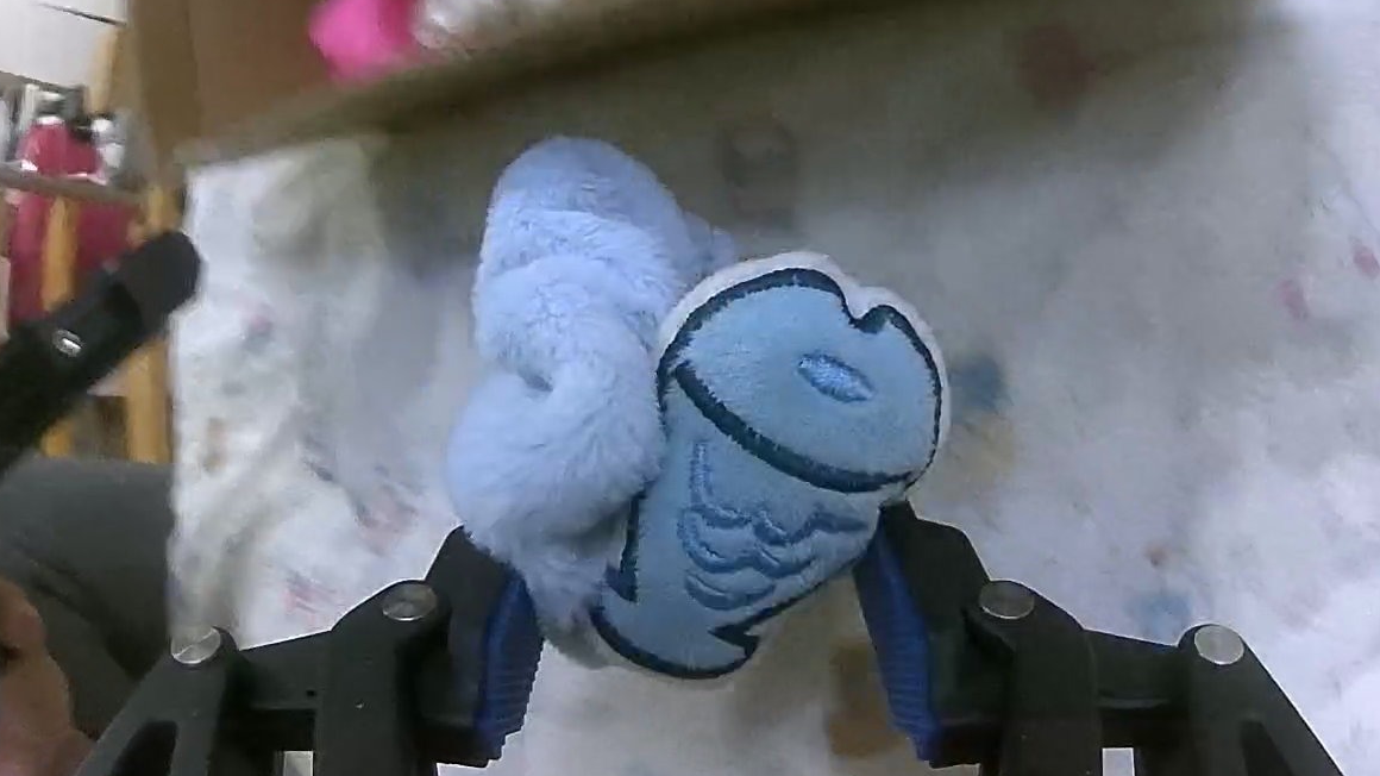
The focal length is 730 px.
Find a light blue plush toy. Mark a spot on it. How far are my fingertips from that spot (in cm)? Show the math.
Where the fingertips would meet: at (716, 481), depth ≈ 12.9 cm
Light blue plush toy: at (678, 444), depth ≈ 9.0 cm
Ahead = object depth − fingertip depth = 9.0 − 12.9 = -3.9 cm
Right of the fingertips ≈ -0.5 cm
Down from the fingertips ≈ -1.6 cm
Total distance = √(ahead² + right² + down²) = √((-3.9)² + (-0.5)² + (-1.6)²) = 4.2 cm
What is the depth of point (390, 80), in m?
0.12
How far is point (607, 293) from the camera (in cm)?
10.3
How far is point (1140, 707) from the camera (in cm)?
6.3
